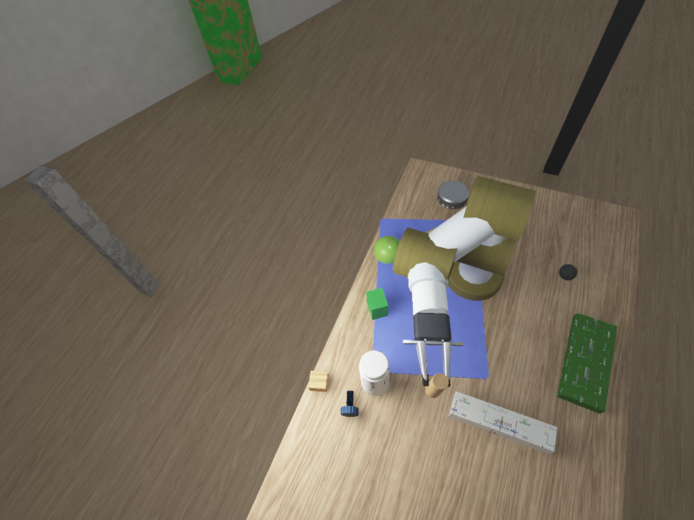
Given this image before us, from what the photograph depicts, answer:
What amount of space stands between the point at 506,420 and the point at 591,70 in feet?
5.535

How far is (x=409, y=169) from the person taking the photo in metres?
1.269

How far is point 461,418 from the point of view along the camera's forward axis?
0.848 m

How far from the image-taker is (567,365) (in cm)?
89.3

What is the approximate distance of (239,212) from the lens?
235.3cm

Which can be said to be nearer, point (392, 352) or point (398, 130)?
point (392, 352)

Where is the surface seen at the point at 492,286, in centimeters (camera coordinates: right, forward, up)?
(34.6, 99.4, -6.3)

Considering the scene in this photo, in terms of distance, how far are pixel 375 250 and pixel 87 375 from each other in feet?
5.256

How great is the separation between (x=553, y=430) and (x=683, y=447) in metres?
1.202

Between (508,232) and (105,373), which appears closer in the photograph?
(508,232)

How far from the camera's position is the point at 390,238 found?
1.051m

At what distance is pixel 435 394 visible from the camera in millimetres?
764

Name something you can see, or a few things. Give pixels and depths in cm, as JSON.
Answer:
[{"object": "ball", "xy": [567, 272], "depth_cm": 100.2}, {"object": "jar", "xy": [374, 373], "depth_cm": 80.6}, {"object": "can", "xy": [453, 194], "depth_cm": 115.8}, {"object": "bolt", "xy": [350, 406], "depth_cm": 86.7}]

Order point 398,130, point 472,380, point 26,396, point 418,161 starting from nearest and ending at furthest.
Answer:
point 472,380
point 418,161
point 26,396
point 398,130

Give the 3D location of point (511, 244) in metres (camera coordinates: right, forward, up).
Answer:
(0.343, 0.870, 0.032)

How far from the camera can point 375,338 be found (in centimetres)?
98.2

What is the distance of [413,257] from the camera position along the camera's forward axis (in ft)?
2.822

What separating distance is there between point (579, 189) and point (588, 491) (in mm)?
1874
